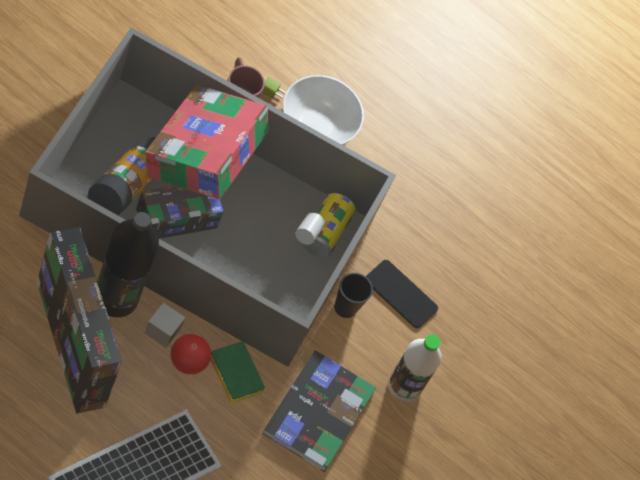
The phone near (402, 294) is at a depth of 4.40 m.
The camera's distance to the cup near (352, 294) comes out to 4.36 m.
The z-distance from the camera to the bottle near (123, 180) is 4.21 m.
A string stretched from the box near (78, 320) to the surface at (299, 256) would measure 0.58 m.
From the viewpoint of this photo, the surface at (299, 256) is 4.39 m away.
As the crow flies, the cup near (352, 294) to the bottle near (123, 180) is 0.51 m.
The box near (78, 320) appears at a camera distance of 3.99 m.
